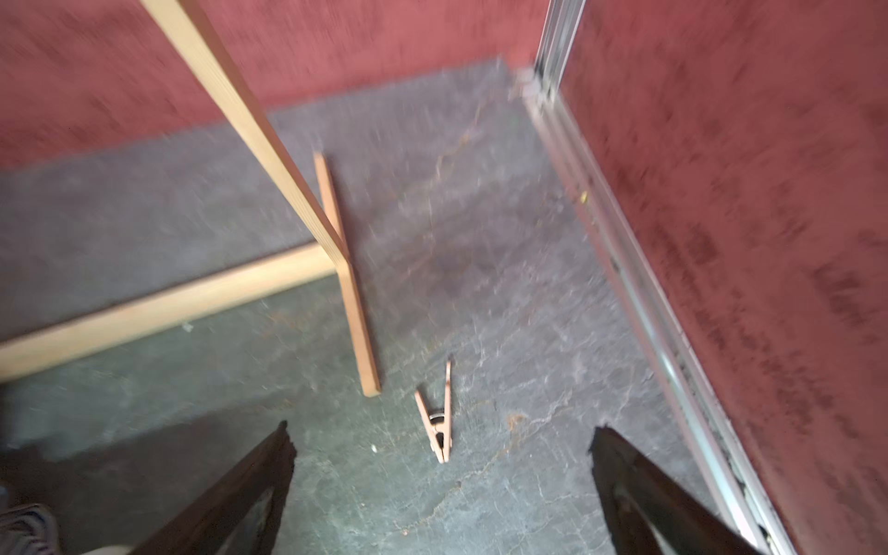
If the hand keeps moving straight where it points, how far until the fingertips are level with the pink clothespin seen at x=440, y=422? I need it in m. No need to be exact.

0.14 metres

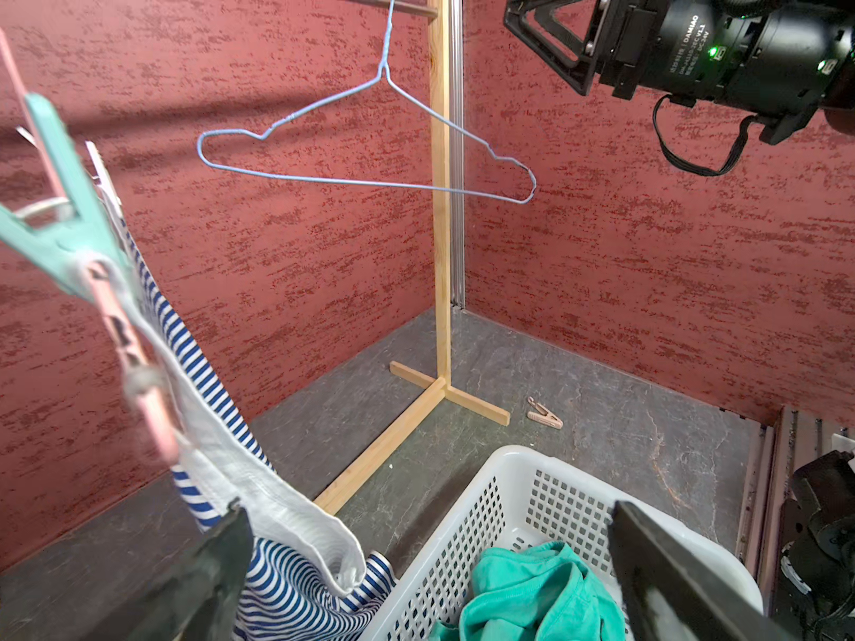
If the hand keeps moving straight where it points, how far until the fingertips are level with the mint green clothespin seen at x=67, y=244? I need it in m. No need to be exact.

0.04 metres

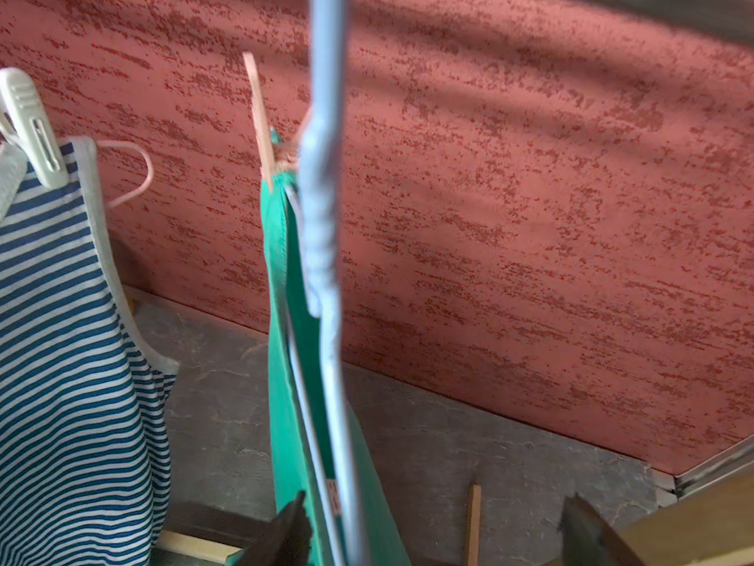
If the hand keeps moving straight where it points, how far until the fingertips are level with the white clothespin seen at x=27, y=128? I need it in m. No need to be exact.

0.15 metres

